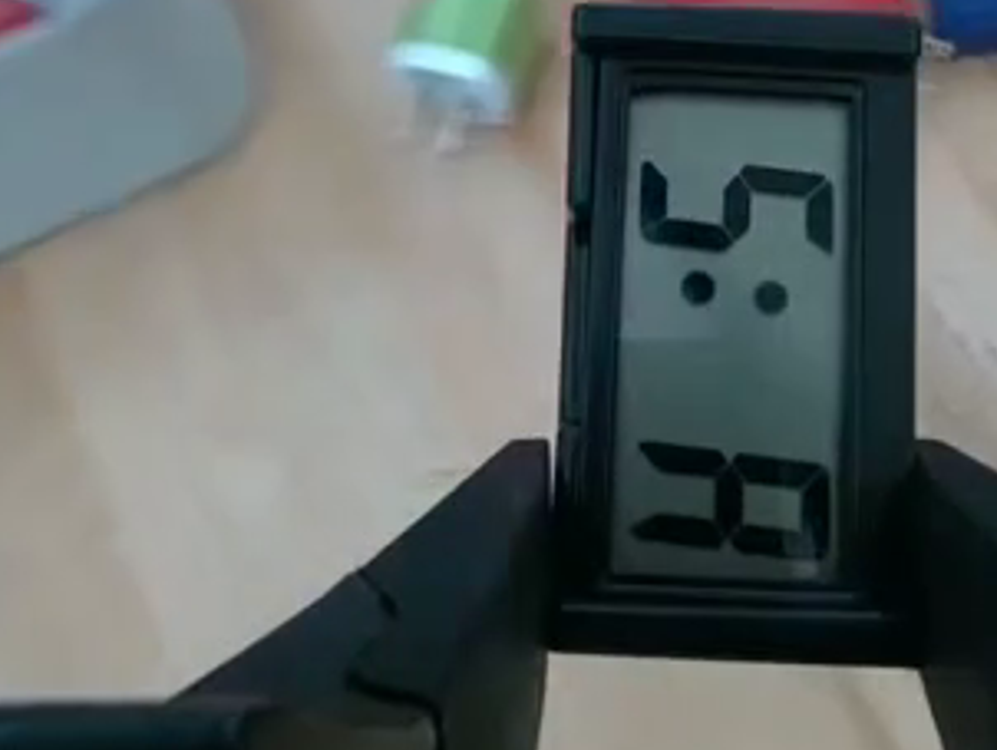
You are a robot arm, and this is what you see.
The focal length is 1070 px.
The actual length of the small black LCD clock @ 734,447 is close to 0.06 metres.
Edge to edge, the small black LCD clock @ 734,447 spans 0.03 metres.
